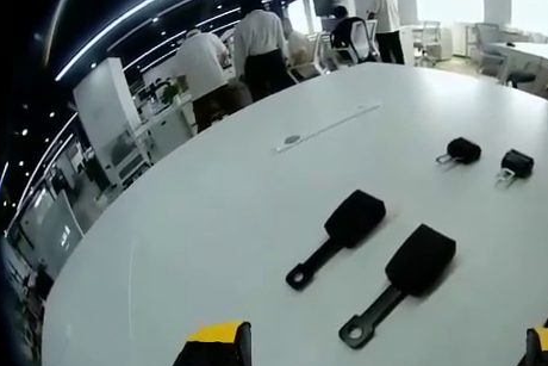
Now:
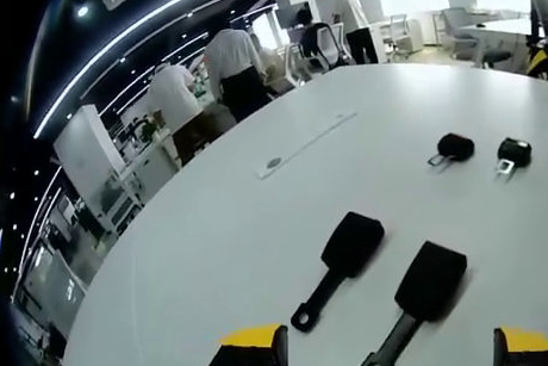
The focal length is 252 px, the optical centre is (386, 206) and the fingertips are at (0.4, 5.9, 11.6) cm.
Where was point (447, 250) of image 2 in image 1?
[439, 235]
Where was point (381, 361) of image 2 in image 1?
[363, 325]
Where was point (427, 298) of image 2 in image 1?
[414, 274]
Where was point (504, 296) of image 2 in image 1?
[487, 283]
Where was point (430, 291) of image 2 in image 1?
[418, 269]
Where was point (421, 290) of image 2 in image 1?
[409, 266]
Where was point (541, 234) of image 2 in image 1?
[529, 237]
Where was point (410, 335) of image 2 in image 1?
[393, 305]
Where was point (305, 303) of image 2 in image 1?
[302, 264]
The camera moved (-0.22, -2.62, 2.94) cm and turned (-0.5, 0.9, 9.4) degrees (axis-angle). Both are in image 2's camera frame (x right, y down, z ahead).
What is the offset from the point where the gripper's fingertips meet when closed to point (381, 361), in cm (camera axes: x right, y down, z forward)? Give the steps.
Match in image 1: (363, 325)
Lens distortion: too large to triangulate
Estimated depth ≈ 20.7 cm
Right of the camera ≈ -0.5 cm
Down from the camera ≈ 14.7 cm
From the fingertips = (right, down, depth) − fingertips = (-0.5, 14.7, 20.7) − (0.4, 5.9, 11.6) = (-0.9, 8.8, 9.1) cm
Between the fingers? no
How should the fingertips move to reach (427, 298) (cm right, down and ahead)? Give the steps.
Match in image 1: (414, 274)
Lens distortion: too large to triangulate
Estimated depth ≈ 22.6 cm
Right of the camera ≈ 3.8 cm
Down from the camera ≈ 8.7 cm
From the fingertips = (right, down, depth) − fingertips = (3.8, 8.7, 22.6) − (0.4, 5.9, 11.6) = (3.4, 2.8, 11.0) cm
Between the fingers? no
